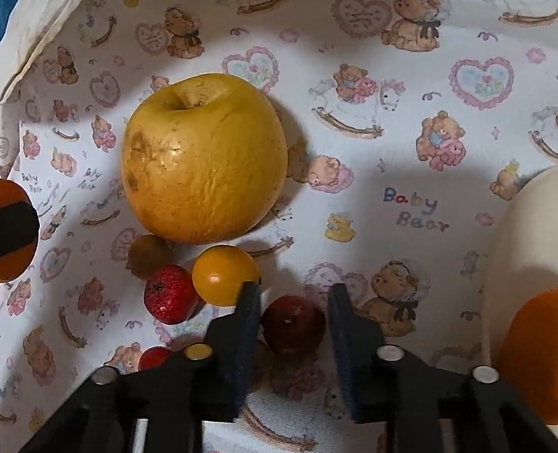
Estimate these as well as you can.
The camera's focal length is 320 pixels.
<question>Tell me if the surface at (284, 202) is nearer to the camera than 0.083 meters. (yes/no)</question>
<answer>No.</answer>
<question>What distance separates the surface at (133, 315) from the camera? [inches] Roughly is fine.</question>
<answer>6</answer>
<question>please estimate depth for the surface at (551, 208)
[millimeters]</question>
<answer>114</answer>
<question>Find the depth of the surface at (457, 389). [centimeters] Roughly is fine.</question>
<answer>6</answer>
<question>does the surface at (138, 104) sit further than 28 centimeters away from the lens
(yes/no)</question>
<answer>No.</answer>
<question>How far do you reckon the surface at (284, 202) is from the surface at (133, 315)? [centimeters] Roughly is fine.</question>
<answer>11</answer>
